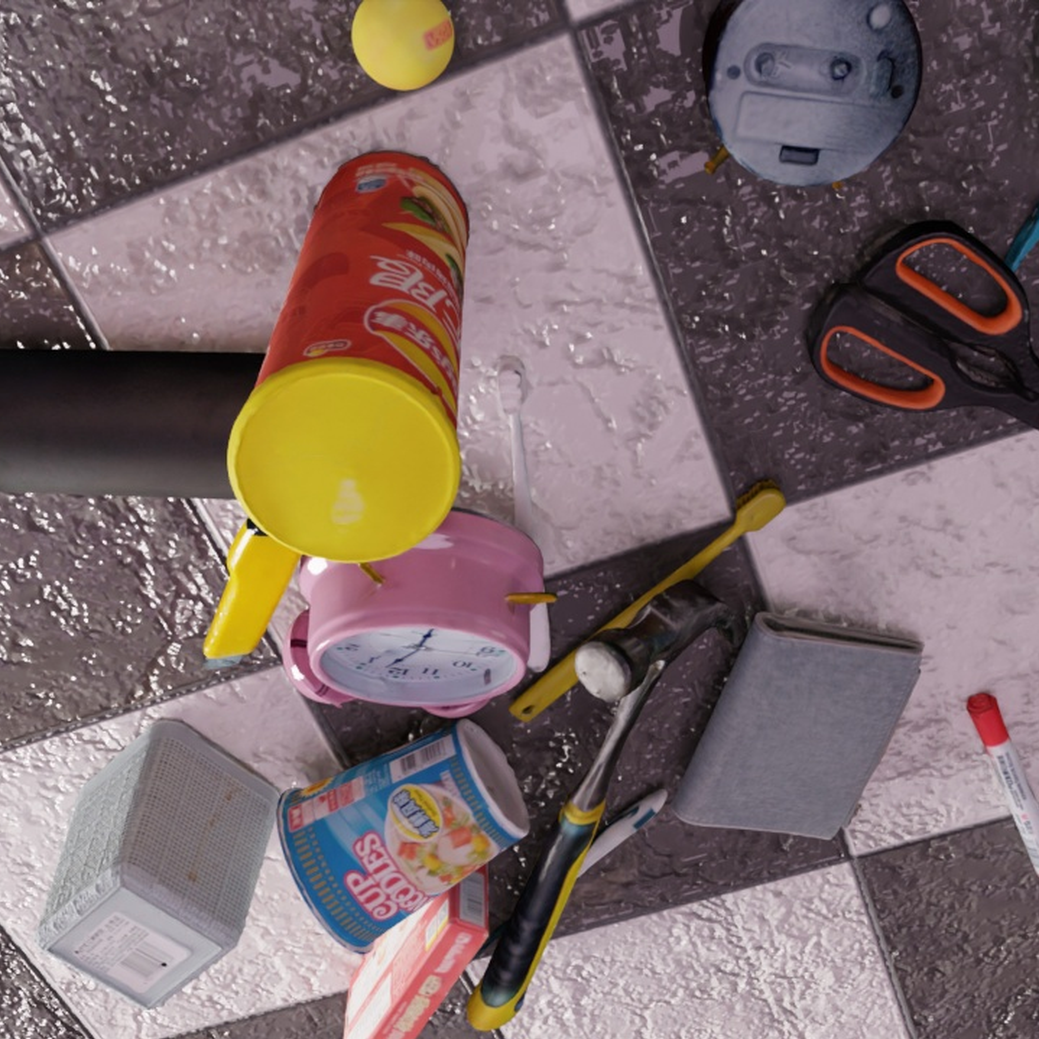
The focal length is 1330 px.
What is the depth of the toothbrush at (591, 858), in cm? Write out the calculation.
Edge pixels: (479, 959), (666, 787)
Real size parallel to the image plane ~ 15.0 cm
Size in pixels = sqrt((666 - 479)**2 + (959 - 787)**2) = 254 px
Distance from the camera = focal length * real size / size in pixels = 1330 * 15.0 / 254 = 78.5 cm
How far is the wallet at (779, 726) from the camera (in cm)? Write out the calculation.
Edge pixels: (847, 625), (750, 830)
Real size parallel to the image plane ~ 12.1 cm
Size in pixels = sqrt((847 - 750)**2 + (830 - 625)**2) = 227 px
Distance from the camera = focal length * real size / size in pixels = 1330 * 12.1 / 227 = 70.9 cm
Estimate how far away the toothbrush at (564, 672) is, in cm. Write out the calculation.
Edge pixels: (520, 720), (780, 488)
Real size parallel to the image plane ~ 17.9 cm
Size in pixels = sqrt((780 - 520)**2 + (720 - 488)**2) = 348 px
Distance from the camera = focal length * real size / size in pixels = 1330 * 17.9 / 348 = 68.4 cm
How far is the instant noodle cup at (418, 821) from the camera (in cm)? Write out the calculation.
Edge pixels: (294, 884), (520, 793)
Real size parallel to the image plane ~ 13.0 cm
Size in pixels = sqrt((520 - 294)**2 + (884 - 793)**2) = 244 px
Distance from the camera = focal length * real size / size in pixels = 1330 * 13.0 / 244 = 70.9 cm
